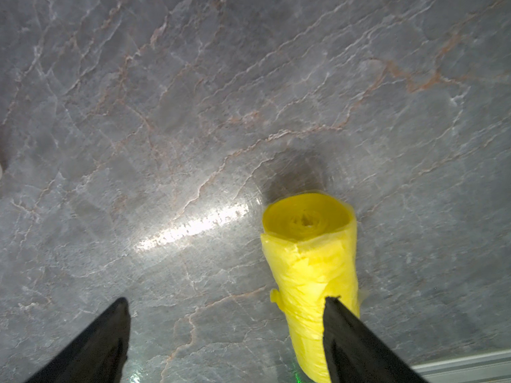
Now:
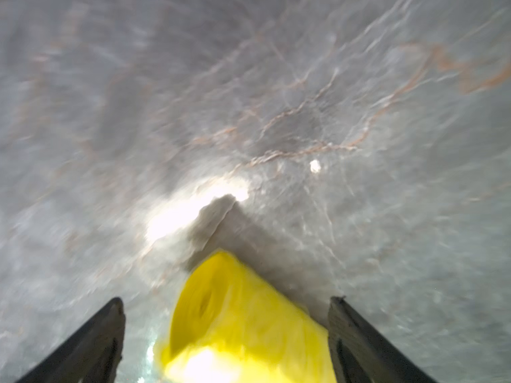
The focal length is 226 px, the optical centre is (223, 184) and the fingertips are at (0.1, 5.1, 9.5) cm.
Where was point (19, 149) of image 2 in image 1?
[94, 123]
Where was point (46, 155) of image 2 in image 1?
[115, 129]
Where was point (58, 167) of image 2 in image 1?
[122, 139]
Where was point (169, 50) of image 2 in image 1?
[219, 55]
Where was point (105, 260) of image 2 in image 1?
[144, 222]
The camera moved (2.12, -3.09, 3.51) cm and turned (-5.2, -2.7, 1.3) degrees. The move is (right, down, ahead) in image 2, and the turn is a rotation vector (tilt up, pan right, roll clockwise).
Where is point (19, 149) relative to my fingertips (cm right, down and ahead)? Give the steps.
Same point in image 1: (94, 123)
Lens distortion: small
Without the rotation = (94, 123) rotated by (5.2, 2.7, -1.3) degrees = (103, 105)
Disparity in x = 103 − 19 = 84 px
Pixels from centre = 103 − 223 = -120 px
Depth = (focal length × move right − pixels from centre × move ahead) ÷ disparity = (226 × 2.12 − (-120) × 3.51) ÷ 84 = (479.12 − (-421.2)) ÷ 84 = 900.32 ÷ 84 = 10.7 cm
Right of the camera = (x − centre x) × depth ÷ focal length = (19 − 223) × 10.7 ÷ 226 = -9.7 cm
Down from the camera = (y − centre y) × depth ÷ focal length = (149 − 184) × 10.7 ÷ 226 = -1.7 cm
Offset = (right, down, depth) − fingertips = (-9.7, -1.7, 10.7) − (0.1, 5.1, 9.5) = (-9.8, -6.8, 1.2) cm
Is that point where the fingertips would close? no
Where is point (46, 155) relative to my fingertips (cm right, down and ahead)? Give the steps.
Same point in image 1: (115, 129)
Lens distortion: small
Without the rotation = (115, 129) rotated by (5.2, 2.7, -1.3) degrees = (124, 111)
Disparity in x = 124 − 46 = 78 px
Pixels from centre = 124 − 223 = -99 px
Depth = (focal length × move right − pixels from centre × move ahead) ÷ disparity = (226 × 2.12 − (-99) × 3.51) ÷ 78 = (479.12 − (-347.49)) ÷ 78 = 826.61 ÷ 78 = 10.6 cm
Right of the camera = (x − centre x) × depth ÷ focal length = (46 − 223) × 10.6 ÷ 226 = -8.3 cm
Down from the camera = (y − centre y) × depth ÷ focal length = (155 − 184) × 10.6 ÷ 226 = -1.4 cm
Offset = (right, down, depth) − fingertips = (-8.3, -1.4, 10.6) − (0.1, 5.1, 9.5) = (-8.4, -6.5, 1.1) cm
Is that point where the fingertips would close? no
